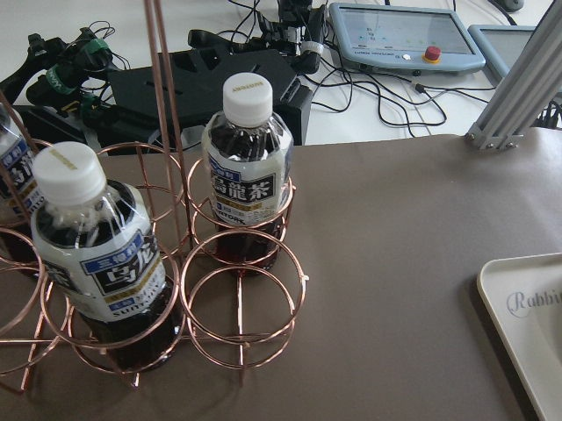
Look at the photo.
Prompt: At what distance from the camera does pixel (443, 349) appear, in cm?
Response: Maybe 39.5 centimeters.

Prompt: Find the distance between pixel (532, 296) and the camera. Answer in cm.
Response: It's about 44.0 centimeters away.

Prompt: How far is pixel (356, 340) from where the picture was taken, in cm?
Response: 38.9 centimeters from the camera.

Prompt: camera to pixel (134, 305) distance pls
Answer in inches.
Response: Its depth is about 10.3 inches.

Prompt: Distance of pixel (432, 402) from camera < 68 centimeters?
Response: Yes.

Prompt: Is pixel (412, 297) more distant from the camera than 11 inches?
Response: Yes.

